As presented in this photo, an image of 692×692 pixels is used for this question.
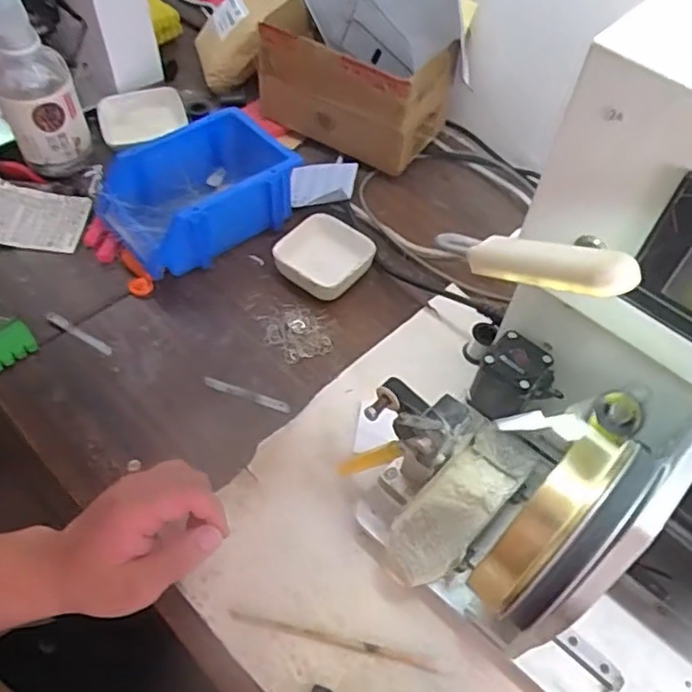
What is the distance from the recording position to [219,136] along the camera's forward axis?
69.0cm

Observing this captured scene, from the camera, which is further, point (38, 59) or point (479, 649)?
point (38, 59)

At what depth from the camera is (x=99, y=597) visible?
0.42 metres

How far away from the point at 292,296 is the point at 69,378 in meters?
0.22

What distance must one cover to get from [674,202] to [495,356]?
0.655ft

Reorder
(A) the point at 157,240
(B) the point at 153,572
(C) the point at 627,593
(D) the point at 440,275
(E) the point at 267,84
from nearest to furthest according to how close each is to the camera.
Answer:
(B) the point at 153,572, (C) the point at 627,593, (A) the point at 157,240, (D) the point at 440,275, (E) the point at 267,84

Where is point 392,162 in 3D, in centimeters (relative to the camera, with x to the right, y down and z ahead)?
(5.6, -22.0, 77.7)

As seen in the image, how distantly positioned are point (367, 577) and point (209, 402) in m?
0.20

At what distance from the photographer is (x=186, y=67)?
882 mm

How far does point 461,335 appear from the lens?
632mm

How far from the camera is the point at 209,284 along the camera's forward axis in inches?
25.80

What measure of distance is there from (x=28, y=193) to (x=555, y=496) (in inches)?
24.15

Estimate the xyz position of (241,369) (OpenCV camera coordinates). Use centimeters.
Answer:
(-9.6, 2.2, 59.7)

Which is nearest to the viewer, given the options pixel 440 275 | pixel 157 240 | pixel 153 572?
pixel 153 572

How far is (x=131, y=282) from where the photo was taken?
63.8 cm

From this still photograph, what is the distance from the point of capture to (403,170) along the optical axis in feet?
2.59

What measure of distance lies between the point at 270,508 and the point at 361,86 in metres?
0.45

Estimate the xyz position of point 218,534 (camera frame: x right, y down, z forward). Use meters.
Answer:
(-0.087, 0.130, 0.445)

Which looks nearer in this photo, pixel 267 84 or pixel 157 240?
pixel 157 240

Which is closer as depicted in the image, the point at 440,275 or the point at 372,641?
the point at 372,641

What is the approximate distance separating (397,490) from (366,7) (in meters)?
0.55

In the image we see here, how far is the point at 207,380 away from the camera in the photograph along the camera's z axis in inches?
23.02

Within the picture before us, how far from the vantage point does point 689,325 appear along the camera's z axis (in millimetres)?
345
